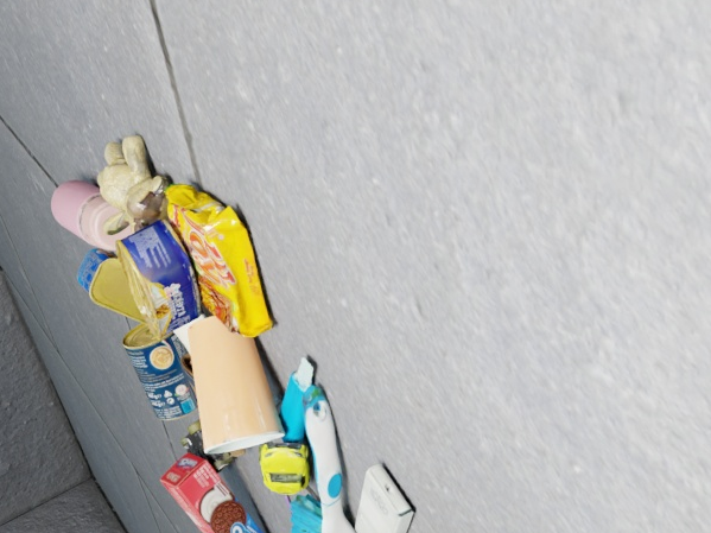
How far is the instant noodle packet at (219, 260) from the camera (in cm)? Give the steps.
Edges: (191, 185), (254, 337)
True span ≈ 14.6 cm
Apparent span = sqrt((254 - 191)^2 + (337 - 185)^2) = 165 px
Focal length ≈ 1090 px
Distance from the camera = focal length * true span / apparent span = 1090 * 14.6 / 165 = 96.4 cm
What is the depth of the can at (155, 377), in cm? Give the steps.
Edges: (140, 323), (182, 417)
True span ≈ 12.8 cm
Apparent span = sqrt((182 - 140)^2 + (417 - 323)^2) = 103 px
Distance from the camera = focal length * true span / apparent span = 1090 * 12.8 / 103 = 135.5 cm
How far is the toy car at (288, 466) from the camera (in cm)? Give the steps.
Edges: (284, 443), (284, 495)
True span ≈ 5.1 cm
Apparent span = 495 - 443 = 52 px
Distance from the camera = focal length * true span / apparent span = 1090 * 5.1 / 52 = 106.9 cm
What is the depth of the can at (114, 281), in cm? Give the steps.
Edges: (98, 249), (131, 319)
True span ≈ 9.1 cm
Apparent span = sqrt((131 - 98)^2 + (319 - 249)^2) = 77 px
Distance from the camera = focal length * true span / apparent span = 1090 * 9.1 / 77 = 128.8 cm
